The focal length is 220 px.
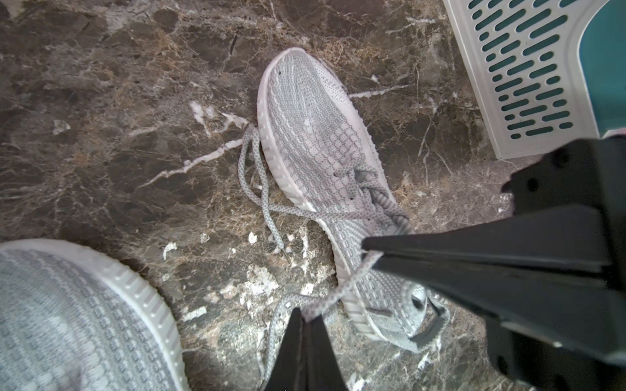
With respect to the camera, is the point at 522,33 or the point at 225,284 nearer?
the point at 225,284

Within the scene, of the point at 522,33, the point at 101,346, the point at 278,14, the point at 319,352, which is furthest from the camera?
the point at 522,33

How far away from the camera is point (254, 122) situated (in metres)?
0.19

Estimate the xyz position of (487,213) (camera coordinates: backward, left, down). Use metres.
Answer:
(-0.294, -0.245, 0.023)

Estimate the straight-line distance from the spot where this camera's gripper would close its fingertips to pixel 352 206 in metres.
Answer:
0.09

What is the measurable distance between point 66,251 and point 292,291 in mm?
153

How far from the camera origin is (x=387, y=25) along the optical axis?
240 mm

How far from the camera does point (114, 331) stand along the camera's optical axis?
0.12 metres

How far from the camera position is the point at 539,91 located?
235mm

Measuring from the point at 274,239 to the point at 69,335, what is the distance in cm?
13.0

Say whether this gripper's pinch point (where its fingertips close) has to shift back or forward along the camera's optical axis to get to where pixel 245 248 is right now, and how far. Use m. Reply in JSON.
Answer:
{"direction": "forward", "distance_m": 0.088}

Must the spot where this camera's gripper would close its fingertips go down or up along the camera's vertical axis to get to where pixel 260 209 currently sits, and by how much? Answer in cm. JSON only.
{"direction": "up", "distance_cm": 3.9}

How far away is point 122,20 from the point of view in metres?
0.16

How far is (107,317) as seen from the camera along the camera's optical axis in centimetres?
12.4

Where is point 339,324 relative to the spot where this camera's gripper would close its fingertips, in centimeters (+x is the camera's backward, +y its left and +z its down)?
(-11.7, -3.3, 6.8)

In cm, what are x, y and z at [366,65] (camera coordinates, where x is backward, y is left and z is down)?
(-22.9, -6.4, -12.7)

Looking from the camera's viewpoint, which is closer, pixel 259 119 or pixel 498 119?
pixel 259 119

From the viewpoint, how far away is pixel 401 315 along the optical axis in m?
0.15

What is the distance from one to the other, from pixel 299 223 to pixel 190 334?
11.6 centimetres

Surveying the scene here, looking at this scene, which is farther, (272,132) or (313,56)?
(313,56)

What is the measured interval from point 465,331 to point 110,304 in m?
0.36

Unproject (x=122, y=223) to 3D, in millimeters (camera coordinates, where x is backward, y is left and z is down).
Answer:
(-154, 128, 19)

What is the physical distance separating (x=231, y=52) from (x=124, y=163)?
0.12 metres

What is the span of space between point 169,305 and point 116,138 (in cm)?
11.8

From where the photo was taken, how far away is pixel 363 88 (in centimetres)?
22.8

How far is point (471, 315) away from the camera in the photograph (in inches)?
11.07

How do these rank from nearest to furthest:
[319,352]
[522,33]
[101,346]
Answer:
[319,352] → [101,346] → [522,33]
